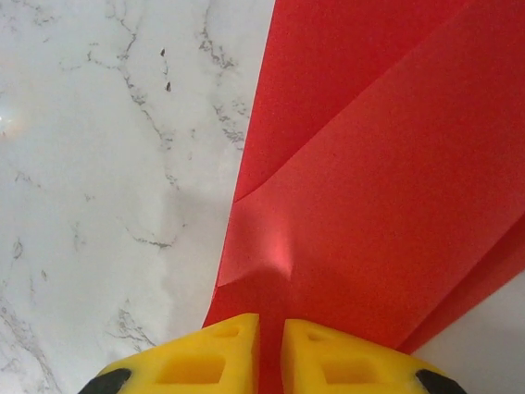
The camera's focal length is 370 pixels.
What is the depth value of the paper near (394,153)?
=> Approximately 6.6 cm
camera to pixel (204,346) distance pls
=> Approximately 7.2 cm
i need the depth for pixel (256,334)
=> Approximately 8.4 cm
